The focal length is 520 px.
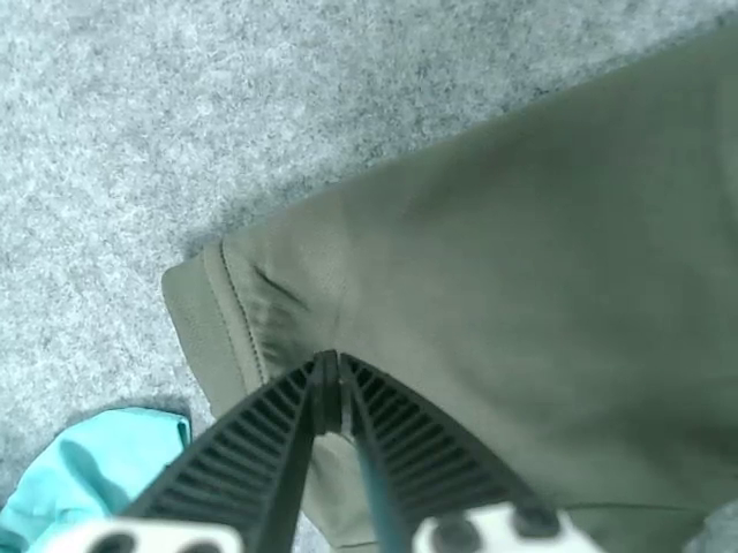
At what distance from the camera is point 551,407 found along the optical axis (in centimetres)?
19.9

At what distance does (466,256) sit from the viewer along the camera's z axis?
190 millimetres

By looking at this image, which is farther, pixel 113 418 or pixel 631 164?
pixel 113 418

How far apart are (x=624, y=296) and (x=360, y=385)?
0.386 ft

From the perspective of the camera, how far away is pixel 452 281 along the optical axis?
0.192 metres

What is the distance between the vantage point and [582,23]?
17.4 cm

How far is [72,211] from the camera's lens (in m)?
0.203

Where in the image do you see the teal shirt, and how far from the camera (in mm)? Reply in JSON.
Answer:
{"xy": [81, 490], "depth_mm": 211}

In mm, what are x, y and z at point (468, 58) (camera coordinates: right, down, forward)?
(35, -75, 179)

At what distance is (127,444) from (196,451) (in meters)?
0.142

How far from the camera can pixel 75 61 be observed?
0.190 metres

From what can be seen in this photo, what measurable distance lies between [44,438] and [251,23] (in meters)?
0.190

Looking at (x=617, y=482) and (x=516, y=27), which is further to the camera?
(x=617, y=482)

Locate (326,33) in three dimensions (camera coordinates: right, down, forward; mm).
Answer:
(-14, -85, 181)

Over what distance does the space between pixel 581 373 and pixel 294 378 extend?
122 millimetres

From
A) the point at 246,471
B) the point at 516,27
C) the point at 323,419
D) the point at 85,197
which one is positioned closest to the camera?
the point at 246,471

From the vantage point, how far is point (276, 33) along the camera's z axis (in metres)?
0.183

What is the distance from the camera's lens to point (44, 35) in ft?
0.622
